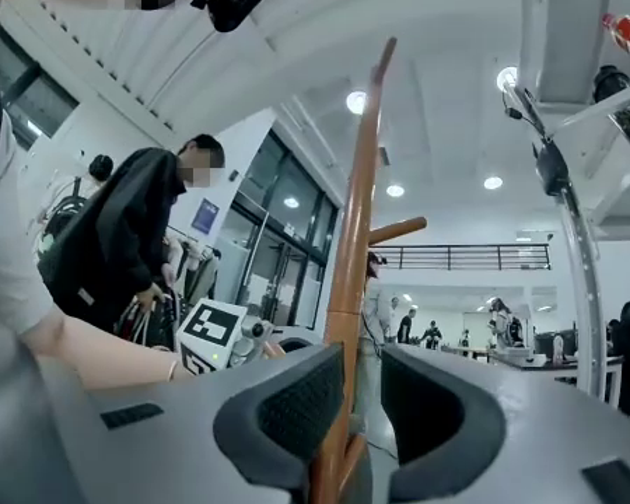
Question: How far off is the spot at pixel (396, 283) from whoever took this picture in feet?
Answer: 18.5 ft

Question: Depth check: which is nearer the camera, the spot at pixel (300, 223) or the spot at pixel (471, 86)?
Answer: the spot at pixel (471, 86)

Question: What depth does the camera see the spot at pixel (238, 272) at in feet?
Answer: 12.3 ft

